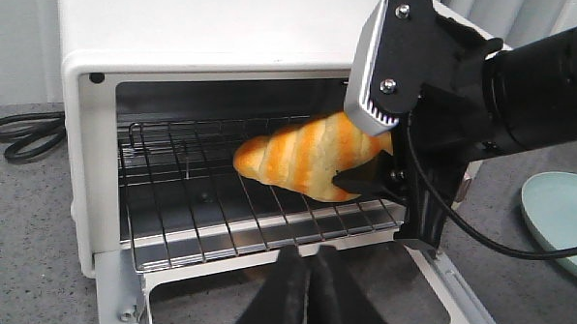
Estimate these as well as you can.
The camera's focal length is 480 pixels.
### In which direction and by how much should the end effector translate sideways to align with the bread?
Left: 0.004 m.

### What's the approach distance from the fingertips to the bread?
About 0.250 m.

